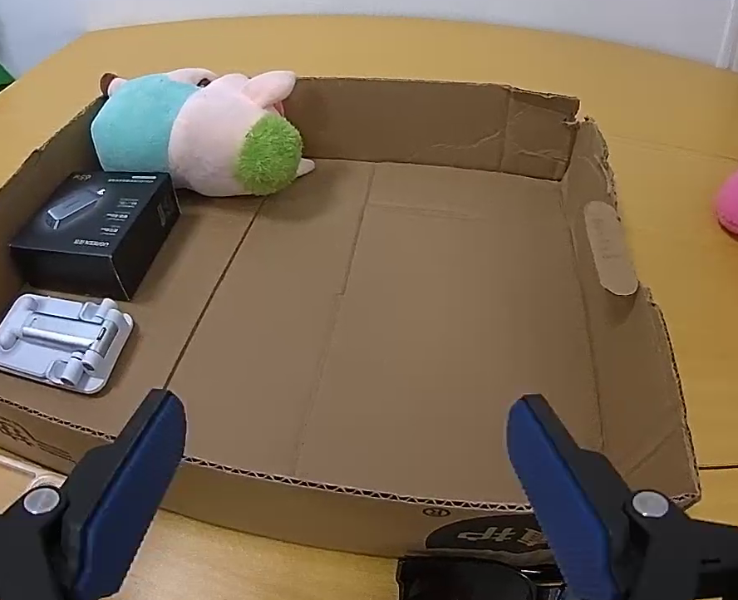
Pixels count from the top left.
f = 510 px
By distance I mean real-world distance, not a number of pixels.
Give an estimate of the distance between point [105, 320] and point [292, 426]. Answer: about 139 mm
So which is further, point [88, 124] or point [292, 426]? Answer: point [88, 124]
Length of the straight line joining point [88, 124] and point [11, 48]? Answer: about 921 mm
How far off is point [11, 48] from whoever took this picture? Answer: about 917 mm
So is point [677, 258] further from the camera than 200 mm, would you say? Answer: yes
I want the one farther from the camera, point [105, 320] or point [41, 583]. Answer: point [105, 320]
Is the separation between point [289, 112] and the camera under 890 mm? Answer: yes
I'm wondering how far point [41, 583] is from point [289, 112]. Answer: about 444 mm
